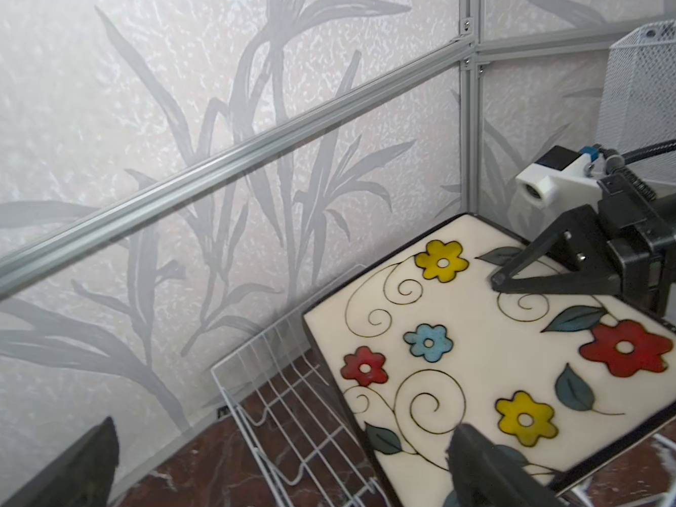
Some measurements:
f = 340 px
The distance from the camera to point (x=497, y=101) comes out to 78.2 centimeters.
Of point (x=537, y=196) and point (x=459, y=129), the one with the larger depth is point (x=459, y=129).
From the viewpoint of this photo, point (x=60, y=42) is 33.6 centimeters away.
Measured from the camera, the farther of point (x=199, y=377) and point (x=503, y=501) is point (x=199, y=377).
The distance from point (x=199, y=377) to point (x=503, y=501) is 60.7 centimeters.
The camera sees point (x=420, y=166) at a depth of 80.1 centimeters.
As the crow flies, point (x=459, y=129) to point (x=537, y=196) is 53.3 centimeters.
Measured in 3D, the distance from point (x=60, y=42) to point (x=497, y=101) is 78.3 centimeters.
